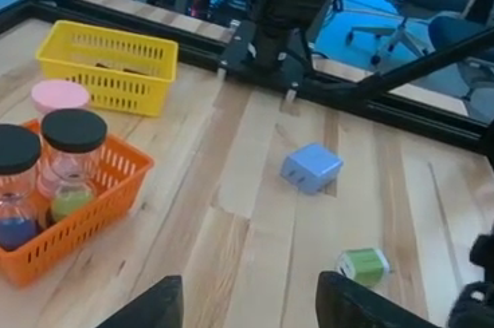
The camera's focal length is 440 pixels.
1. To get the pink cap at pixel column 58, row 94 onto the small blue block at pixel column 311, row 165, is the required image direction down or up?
down
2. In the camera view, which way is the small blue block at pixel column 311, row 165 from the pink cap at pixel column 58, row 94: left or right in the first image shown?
right
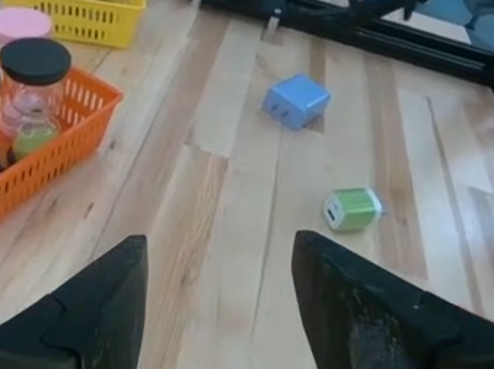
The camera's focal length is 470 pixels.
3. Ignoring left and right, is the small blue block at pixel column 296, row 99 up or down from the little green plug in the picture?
up
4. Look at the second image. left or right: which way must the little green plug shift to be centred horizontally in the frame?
left
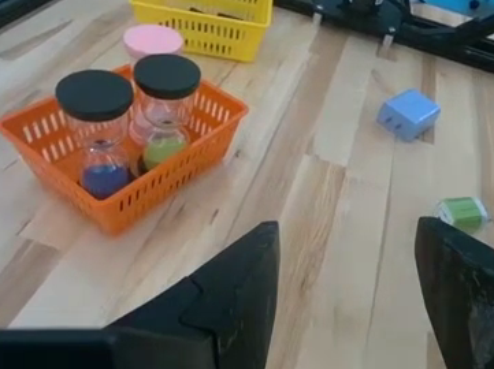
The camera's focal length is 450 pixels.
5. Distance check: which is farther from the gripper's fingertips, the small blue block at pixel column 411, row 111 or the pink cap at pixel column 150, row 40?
small blue block
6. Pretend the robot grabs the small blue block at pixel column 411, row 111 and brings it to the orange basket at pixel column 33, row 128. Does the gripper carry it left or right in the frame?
left
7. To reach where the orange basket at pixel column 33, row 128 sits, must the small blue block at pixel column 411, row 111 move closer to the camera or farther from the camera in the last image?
closer
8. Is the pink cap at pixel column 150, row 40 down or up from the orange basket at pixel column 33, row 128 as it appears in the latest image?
up
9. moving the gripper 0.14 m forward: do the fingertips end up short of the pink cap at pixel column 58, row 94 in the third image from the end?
yes
